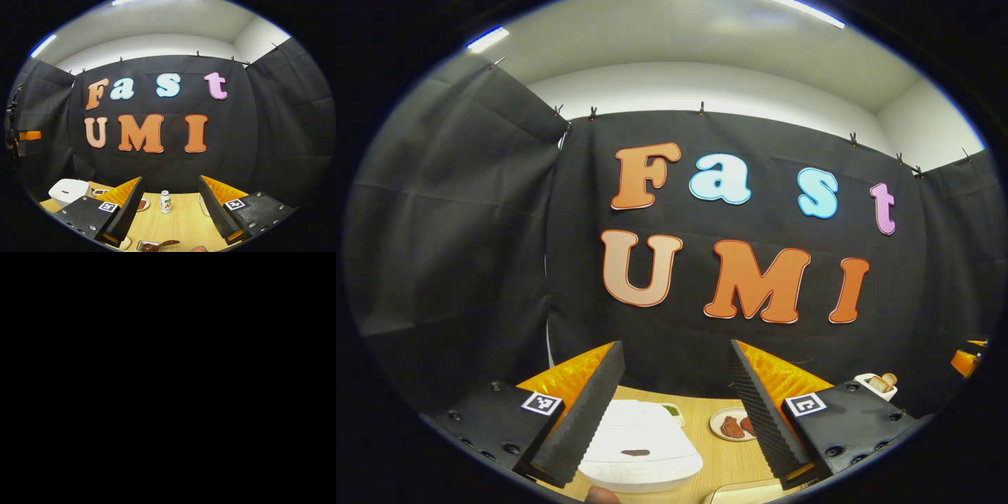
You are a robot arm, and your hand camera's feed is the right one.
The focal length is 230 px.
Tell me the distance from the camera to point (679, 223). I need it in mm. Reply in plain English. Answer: The depth at point (679, 223) is 699 mm.
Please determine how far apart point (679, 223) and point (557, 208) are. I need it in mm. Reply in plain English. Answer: The segment joining point (679, 223) and point (557, 208) has a length of 501 mm.
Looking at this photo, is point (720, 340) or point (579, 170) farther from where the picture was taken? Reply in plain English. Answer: In terms of distance to the camera, between point (720, 340) and point (579, 170) the larger belongs to point (579, 170).
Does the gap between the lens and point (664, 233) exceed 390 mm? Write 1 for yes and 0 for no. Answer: 1
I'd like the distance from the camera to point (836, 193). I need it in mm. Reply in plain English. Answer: From where the picture was taken, point (836, 193) is about 603 mm away.
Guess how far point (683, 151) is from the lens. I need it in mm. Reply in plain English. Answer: The depth at point (683, 151) is 711 mm.
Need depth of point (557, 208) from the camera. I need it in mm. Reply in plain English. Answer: Point (557, 208) appears at a camera distance of 795 mm.
